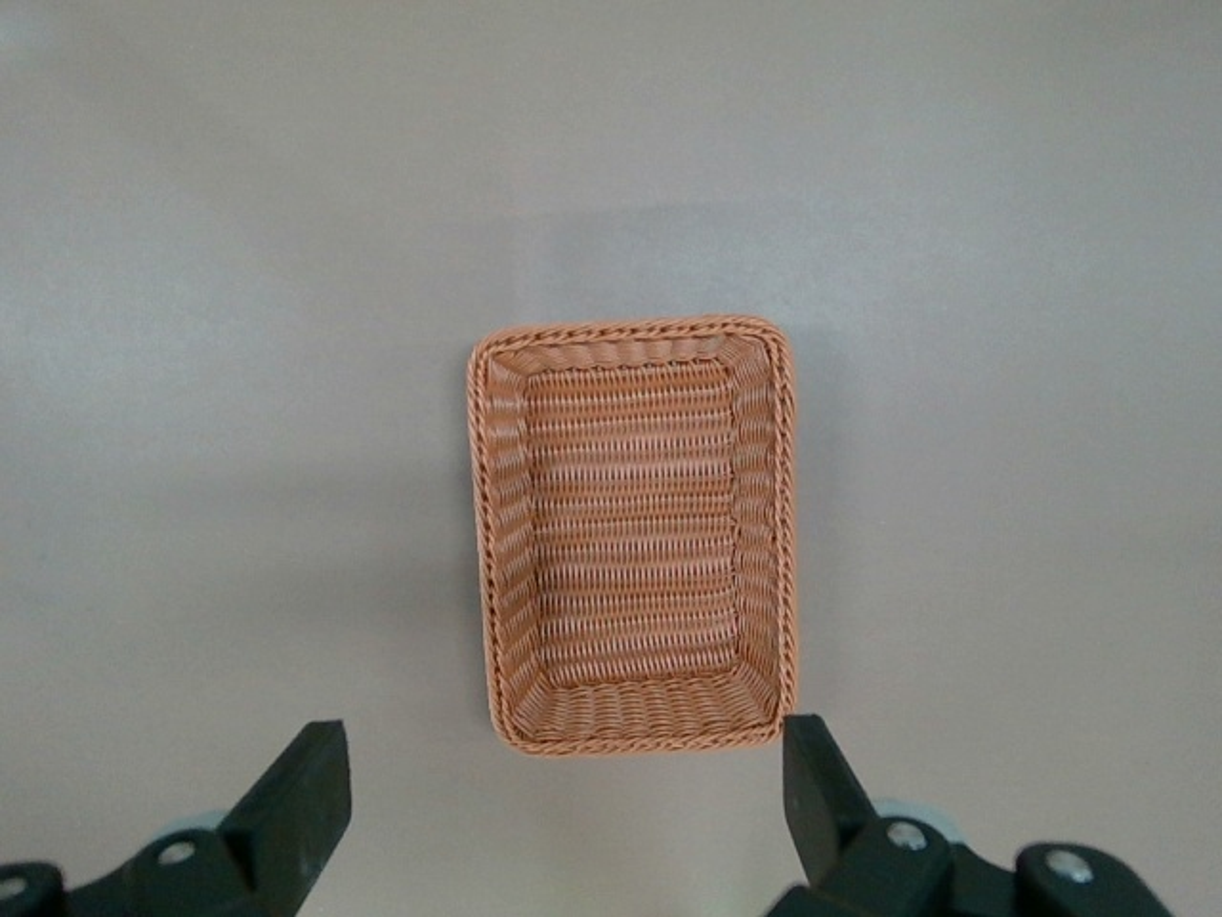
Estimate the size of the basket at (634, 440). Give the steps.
Actual size ~ 33.3 cm
Edge pixels: (626, 323), (650, 750)
Size in pixels = sqrt((650 - 626)**2 + (750 - 323)**2) = 428 px
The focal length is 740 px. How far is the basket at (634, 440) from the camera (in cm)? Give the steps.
Distance from the camera = focal length * actual size / size in pixels = 740 * 33.3 / 428 = 57.6 cm
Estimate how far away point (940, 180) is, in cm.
58.2
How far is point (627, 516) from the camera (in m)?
0.618
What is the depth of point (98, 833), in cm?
66.3
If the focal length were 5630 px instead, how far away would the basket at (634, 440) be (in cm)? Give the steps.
Distance from the camera = focal length * actual size / size in pixels = 5630 * 33.3 / 428 = 438.0 cm
